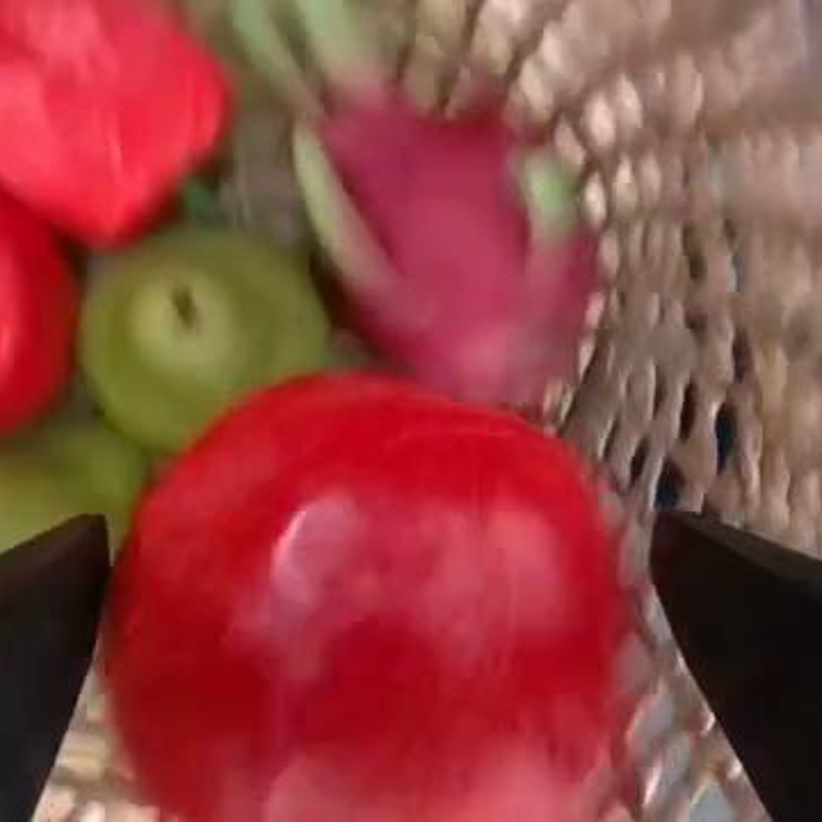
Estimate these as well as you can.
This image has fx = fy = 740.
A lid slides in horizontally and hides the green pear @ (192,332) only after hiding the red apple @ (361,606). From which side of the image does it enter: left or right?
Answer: Right.
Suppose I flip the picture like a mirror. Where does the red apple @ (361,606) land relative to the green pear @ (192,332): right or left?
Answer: Left.
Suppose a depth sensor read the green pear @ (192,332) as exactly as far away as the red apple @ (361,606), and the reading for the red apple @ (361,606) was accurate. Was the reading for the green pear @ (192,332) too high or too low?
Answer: Too low.
